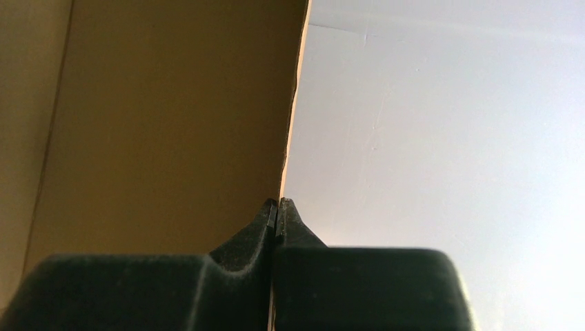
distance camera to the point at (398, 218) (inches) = 23.4
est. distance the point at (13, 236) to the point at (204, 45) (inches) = 7.5
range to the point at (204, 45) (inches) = 8.2
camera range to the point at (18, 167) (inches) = 8.1
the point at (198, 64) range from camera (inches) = 8.2
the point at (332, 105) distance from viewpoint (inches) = 22.7
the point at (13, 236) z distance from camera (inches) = 8.2
